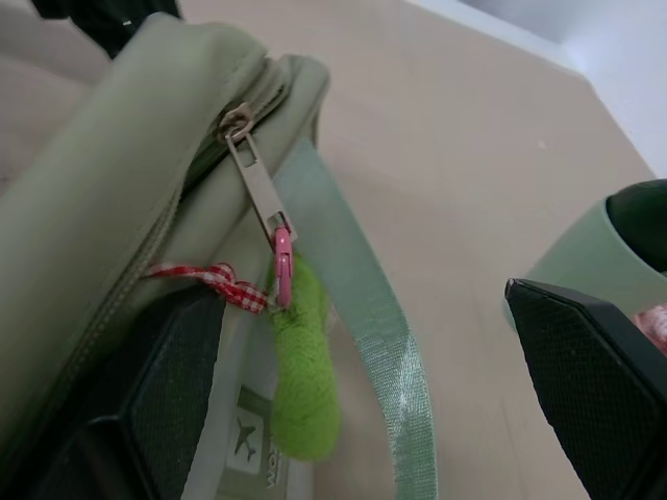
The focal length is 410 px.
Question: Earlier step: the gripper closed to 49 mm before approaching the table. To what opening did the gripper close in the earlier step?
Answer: It closed to 49 mm.

Question: Quick one: depth of the green plush keychain at 303,391? Tell me briefly.
Answer: Its depth is about 11.5 centimeters.

Question: Estimate how far from the lens the red checked ribbon at 213,280 is. Tell me briefly.
Answer: Estimated at 9.6 centimeters.

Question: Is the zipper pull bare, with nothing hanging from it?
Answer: No, something hangs from it.

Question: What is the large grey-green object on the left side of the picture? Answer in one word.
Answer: Bag

Question: Checking: how far is pixel 239,164 from my camera right now? Tell me briefly.
Answer: About 10.8 centimeters.

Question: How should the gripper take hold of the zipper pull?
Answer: Grip the metal tab gently and pull along the line of the zipper so it doesn't snag.

